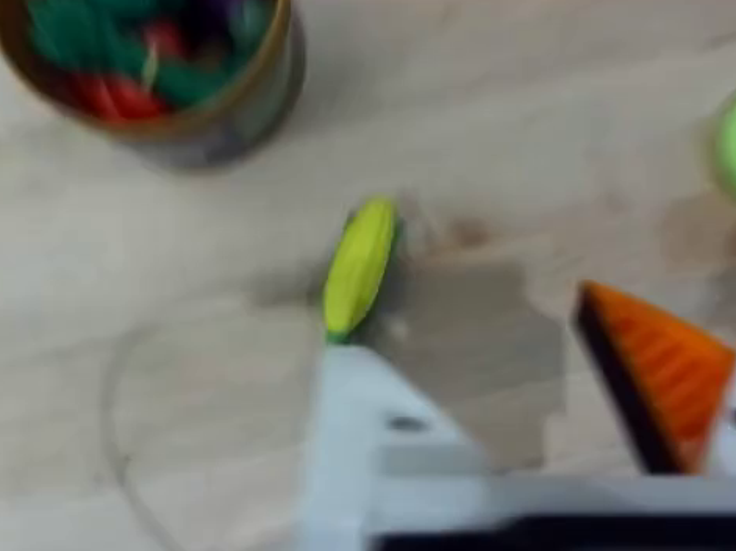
1. Determine whether the bucket @ (141, 63) or the yellow-green vegetable @ (358, 266) is closer to the camera.
bucket
2. Give me the depth of the spot at pixel (192, 378). [cm] Roughly is fine.
36
3. For the log: distance between the spot at pixel (383, 348) and the bucket @ (141, 63)? [cm] Roughly is fine.
21
